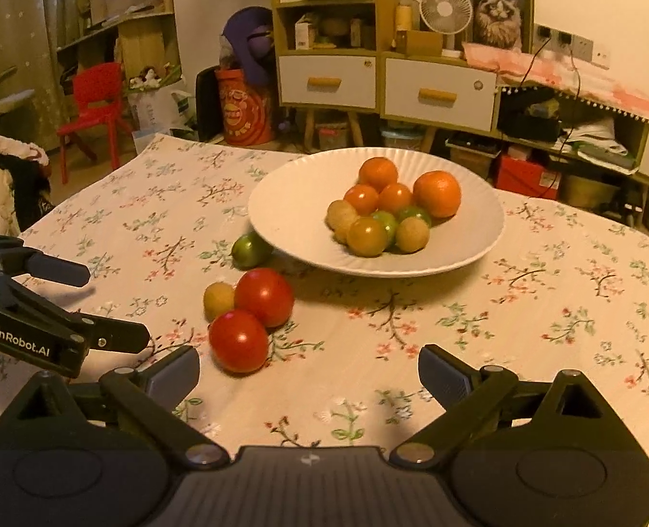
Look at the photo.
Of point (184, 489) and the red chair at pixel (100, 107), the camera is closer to point (184, 489).
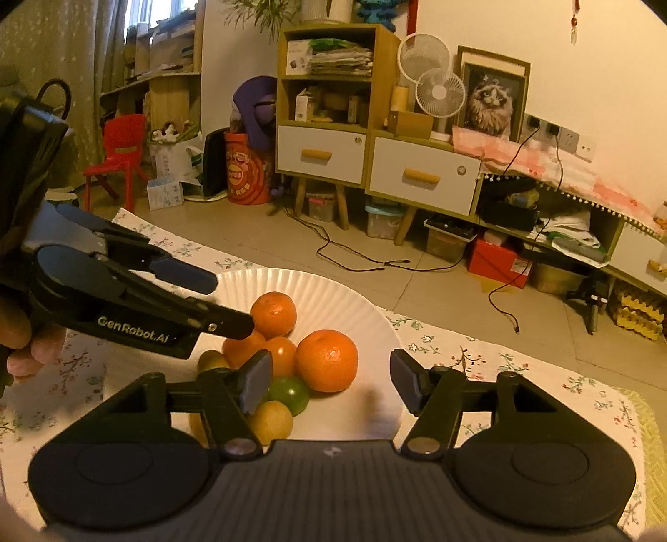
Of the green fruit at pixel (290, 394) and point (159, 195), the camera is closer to the green fruit at pixel (290, 394).
